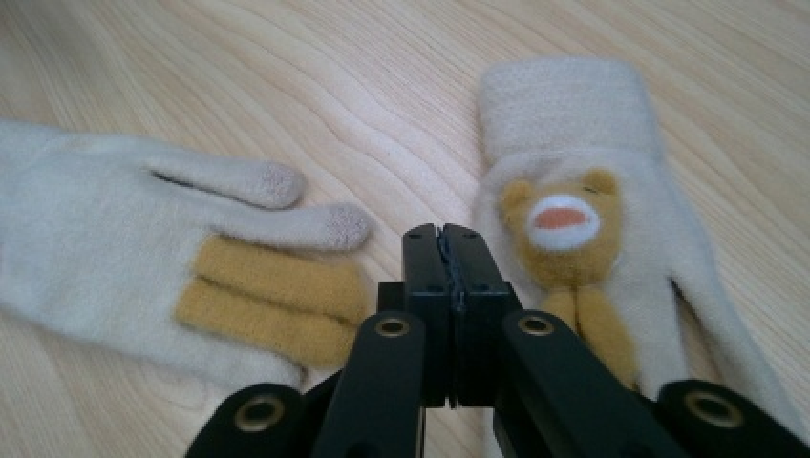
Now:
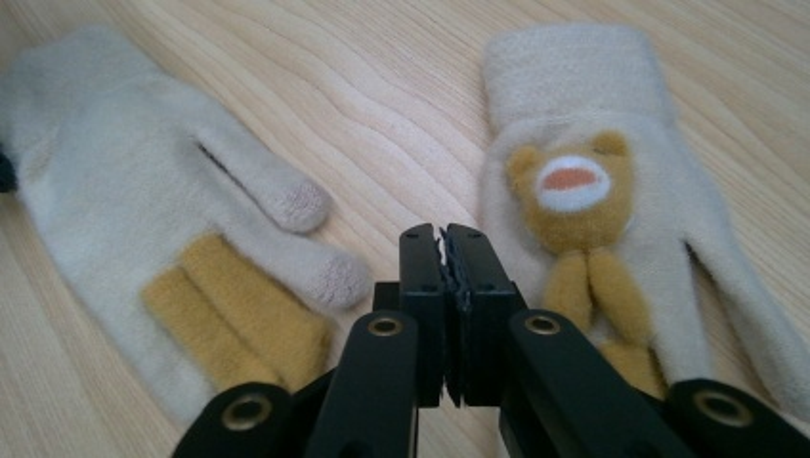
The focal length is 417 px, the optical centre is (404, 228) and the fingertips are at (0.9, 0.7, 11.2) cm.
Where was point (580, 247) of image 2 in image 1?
[569, 284]
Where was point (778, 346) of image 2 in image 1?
[757, 386]
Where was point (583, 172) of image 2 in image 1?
[573, 212]
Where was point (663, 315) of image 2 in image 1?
[648, 352]
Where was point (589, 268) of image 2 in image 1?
[577, 305]
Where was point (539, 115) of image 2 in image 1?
[533, 149]
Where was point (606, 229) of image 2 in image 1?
[595, 268]
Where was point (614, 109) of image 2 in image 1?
[605, 146]
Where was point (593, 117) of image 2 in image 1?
[584, 153]
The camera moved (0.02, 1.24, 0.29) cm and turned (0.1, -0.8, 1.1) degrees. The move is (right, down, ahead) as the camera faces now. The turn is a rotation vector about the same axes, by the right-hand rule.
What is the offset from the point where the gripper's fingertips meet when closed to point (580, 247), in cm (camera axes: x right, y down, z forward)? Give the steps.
Match in image 1: (569, 284)
Lens distortion: small
Without the rotation = (569, 284) rotated by (-0.1, 0.8, -1.1) degrees = (577, 282)
Shift in y = 282 - 247 = 35 px
Pixels from centre = 282 - 228 = 54 px
Depth = (focal length × move down - pixels from centre × move ahead) / shift = (417 × 1.24 - 54 × 0.29) / 35 = (517.08 - 15.66) / 35 = 501.42 / 35 = 14.3 cm
Right of the camera = (x - centre x) × depth / focal length = (580 - 404) × 14.3 / 417 = 6.0 cm
Down from the camera = (y - centre y) × depth / focal length = (247 - 228) × 14.3 / 417 = 0.7 cm
Offset = (right, down, depth) - fingertips = (6.0, 0.7, 14.3) - (0.9, 0.7, 11.2) = (5.1, 0.0, 3.1) cm
Between the fingers? no
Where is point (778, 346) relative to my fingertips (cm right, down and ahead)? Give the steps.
Match in image 1: (757, 386)
Lens distortion: small
Without the rotation = (757, 386) rotated by (-0.1, 0.8, -1.1) degrees = (770, 382)
Shift in y = 382 - 346 = 36 px
Pixels from centre = 382 - 228 = 154 px
Depth = (focal length × move down - pixels from centre × move ahead) / shift = (417 × 1.24 - 154 × 0.29) / 36 = (517.08 - 44.66) / 36 = 472.42 / 36 = 13.1 cm
Right of the camera ≈ 11.9 cm
Down from the camera ≈ 3.7 cm
Offset = (right, down, depth) - fingertips = (11.9, 3.7, 13.1) - (0.9, 0.7, 11.2) = (11.0, 3.0, 1.9) cm
Between the fingers? no
